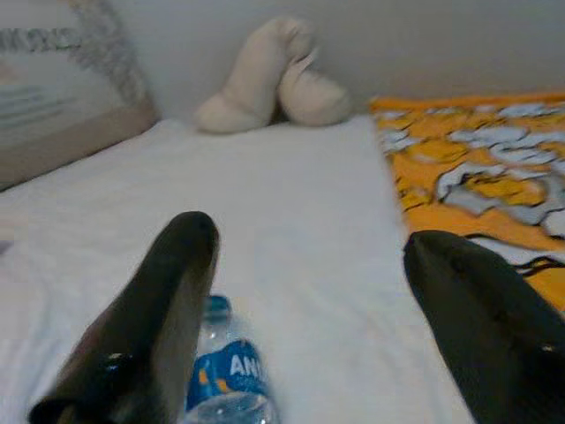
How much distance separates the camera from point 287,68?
1.039 meters

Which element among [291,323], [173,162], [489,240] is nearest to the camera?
[291,323]

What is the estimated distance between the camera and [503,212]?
467 millimetres

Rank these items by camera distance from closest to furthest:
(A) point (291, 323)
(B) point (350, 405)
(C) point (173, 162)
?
(B) point (350, 405) → (A) point (291, 323) → (C) point (173, 162)

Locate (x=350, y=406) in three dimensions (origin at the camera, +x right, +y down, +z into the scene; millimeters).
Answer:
(50, 141, 258)

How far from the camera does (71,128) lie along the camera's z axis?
993 millimetres

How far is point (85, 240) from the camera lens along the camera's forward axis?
52.6cm

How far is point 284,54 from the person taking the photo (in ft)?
3.356

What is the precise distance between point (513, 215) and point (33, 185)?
2.963 ft

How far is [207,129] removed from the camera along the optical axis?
3.574 feet

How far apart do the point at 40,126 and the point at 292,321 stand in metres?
0.897

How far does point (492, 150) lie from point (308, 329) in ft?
1.891

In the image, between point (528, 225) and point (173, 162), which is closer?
point (528, 225)

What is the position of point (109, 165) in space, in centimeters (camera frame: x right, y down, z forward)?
(-41.4, -10.7, 86.6)

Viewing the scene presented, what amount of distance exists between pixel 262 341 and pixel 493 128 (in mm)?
785

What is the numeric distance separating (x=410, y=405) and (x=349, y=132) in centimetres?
77.4

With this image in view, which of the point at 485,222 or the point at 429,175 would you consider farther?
the point at 429,175

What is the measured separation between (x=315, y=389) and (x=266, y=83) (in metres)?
0.927

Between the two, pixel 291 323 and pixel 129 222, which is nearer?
pixel 291 323

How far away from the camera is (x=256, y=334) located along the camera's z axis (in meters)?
0.327

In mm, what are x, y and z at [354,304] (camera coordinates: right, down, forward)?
(72, 93, 357)

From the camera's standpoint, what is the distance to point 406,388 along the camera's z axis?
268mm

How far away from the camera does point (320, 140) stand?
912mm
